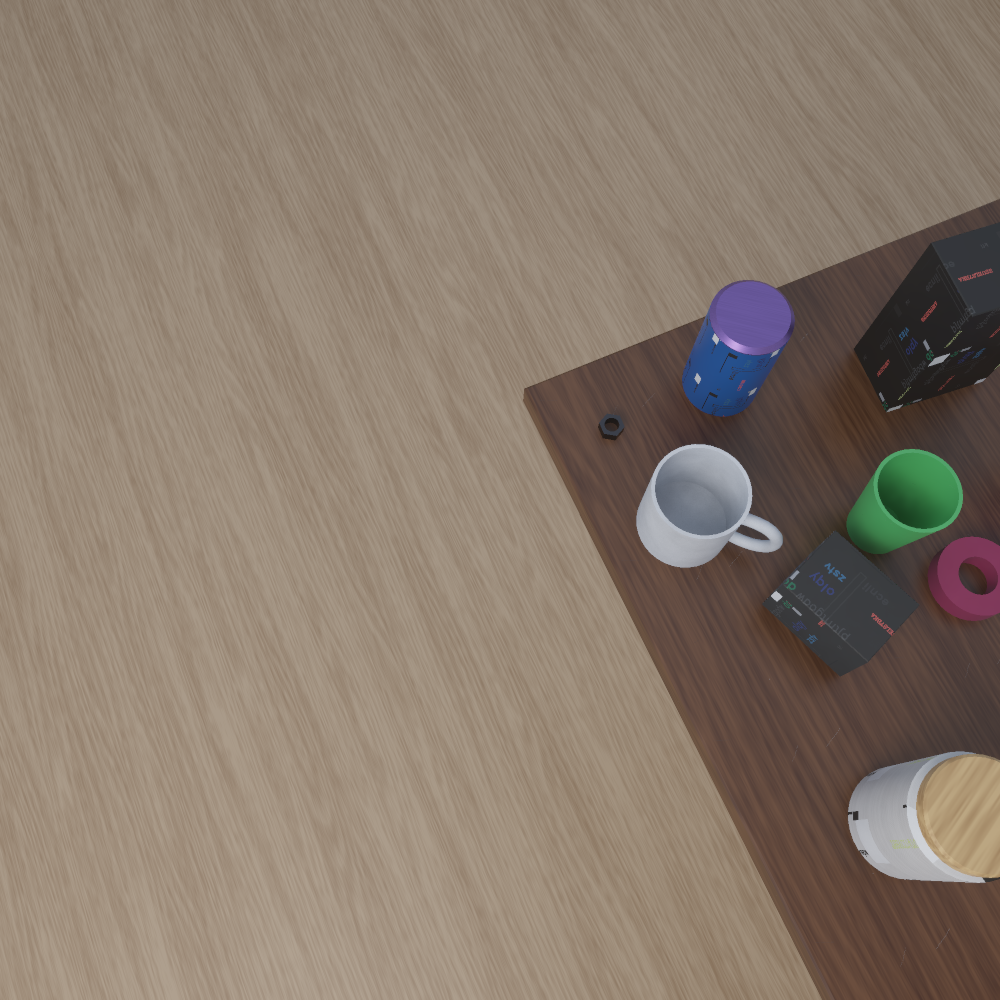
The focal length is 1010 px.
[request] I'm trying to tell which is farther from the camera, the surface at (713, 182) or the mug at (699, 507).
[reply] The surface at (713, 182)
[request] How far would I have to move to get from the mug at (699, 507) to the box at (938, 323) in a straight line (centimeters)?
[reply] 23.2 cm
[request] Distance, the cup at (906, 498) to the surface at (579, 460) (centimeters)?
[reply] 27.0 cm
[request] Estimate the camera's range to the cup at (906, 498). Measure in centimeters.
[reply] 82.9 cm
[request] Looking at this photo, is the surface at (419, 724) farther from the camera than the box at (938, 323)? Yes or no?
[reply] Yes
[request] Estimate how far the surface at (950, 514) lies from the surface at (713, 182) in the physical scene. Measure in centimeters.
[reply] 143.7 cm
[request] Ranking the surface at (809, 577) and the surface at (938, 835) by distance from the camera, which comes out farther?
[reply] The surface at (809, 577)
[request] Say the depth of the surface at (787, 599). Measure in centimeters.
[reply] 78.1 cm
